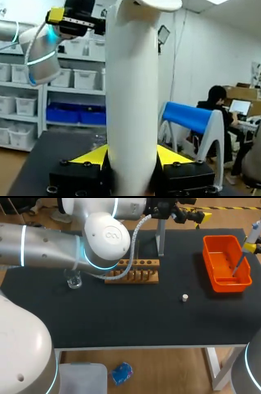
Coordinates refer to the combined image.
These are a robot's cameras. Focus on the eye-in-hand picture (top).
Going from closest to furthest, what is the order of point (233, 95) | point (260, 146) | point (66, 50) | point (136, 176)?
point (136, 176), point (260, 146), point (66, 50), point (233, 95)

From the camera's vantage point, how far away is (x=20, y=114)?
2015 mm

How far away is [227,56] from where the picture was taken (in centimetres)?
340.9

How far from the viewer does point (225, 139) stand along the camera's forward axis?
1996 millimetres

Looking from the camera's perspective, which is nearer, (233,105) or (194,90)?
(233,105)

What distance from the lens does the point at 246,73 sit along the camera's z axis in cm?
365.2

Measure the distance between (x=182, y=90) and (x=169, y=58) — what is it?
0.643 m

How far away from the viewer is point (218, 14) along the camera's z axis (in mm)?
3004

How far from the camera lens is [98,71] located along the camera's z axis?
252.5cm

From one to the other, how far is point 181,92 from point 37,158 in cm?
284.8

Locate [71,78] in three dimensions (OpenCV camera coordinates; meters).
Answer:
(-0.777, -0.250, 2.230)

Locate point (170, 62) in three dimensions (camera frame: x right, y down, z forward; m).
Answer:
(0.699, -0.620, 3.008)

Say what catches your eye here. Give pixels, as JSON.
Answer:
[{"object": "pipette", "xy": [131, 121]}]

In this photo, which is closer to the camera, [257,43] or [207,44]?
[207,44]

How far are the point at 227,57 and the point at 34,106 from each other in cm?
377.7

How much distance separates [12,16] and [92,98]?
194.4cm

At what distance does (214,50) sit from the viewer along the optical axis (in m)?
3.288

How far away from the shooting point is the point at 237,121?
5.854 ft
